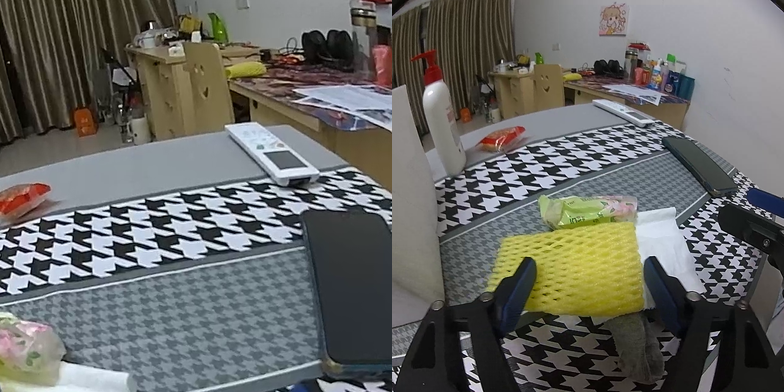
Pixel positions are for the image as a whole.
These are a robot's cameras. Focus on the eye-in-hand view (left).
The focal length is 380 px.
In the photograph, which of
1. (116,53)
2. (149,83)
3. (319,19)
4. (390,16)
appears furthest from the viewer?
(116,53)

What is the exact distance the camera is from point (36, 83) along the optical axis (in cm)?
341.5

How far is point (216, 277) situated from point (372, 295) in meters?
0.11

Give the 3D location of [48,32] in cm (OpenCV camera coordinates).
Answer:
(-134.1, -166.8, 322.5)

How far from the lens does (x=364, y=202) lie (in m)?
0.35

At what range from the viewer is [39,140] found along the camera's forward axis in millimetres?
3407

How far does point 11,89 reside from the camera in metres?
3.43

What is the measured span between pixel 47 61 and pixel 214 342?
3714mm

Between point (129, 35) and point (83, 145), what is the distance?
1329 millimetres

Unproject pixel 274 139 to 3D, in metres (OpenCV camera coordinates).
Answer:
(0.096, -0.070, 0.449)

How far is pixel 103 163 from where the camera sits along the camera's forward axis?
1.572 ft

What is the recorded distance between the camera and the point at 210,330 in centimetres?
21.4

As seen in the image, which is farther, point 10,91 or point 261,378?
point 10,91

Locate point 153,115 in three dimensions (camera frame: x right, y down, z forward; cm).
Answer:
(-30.0, -59.6, 270.8)

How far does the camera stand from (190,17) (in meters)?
2.78

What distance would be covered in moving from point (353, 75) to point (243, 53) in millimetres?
839

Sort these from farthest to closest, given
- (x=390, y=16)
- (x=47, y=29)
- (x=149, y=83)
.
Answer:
(x=47, y=29) > (x=149, y=83) > (x=390, y=16)

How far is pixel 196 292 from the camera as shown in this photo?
246 mm

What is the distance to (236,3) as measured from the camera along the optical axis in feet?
7.00

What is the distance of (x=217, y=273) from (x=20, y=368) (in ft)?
0.49

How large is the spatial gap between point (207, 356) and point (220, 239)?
11.8 centimetres

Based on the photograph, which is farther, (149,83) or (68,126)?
(68,126)
